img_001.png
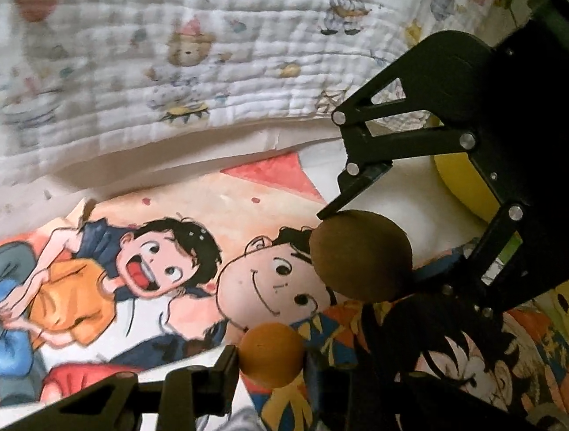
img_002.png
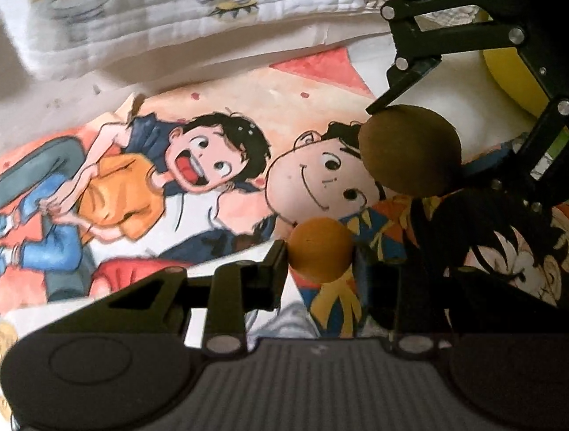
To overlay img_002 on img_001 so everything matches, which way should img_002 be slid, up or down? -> Down
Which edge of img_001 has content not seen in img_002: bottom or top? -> Top
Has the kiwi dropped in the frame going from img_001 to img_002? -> No
